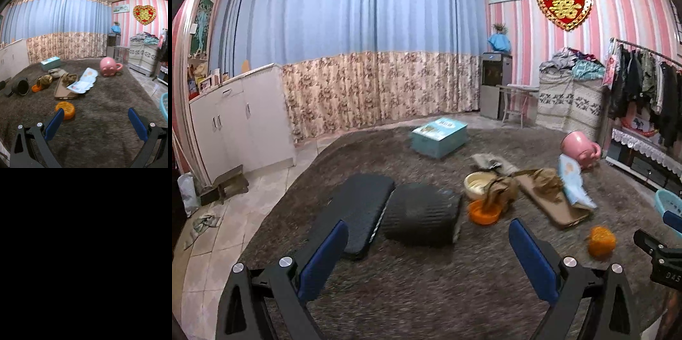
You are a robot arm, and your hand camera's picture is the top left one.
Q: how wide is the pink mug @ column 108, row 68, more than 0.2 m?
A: No.
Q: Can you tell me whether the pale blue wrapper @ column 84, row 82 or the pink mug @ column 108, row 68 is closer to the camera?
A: Looks like the pale blue wrapper.
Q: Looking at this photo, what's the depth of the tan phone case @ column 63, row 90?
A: Approximately 24.6 cm.
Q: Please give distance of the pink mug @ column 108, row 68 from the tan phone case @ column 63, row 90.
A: My estimate is 20.0 cm.
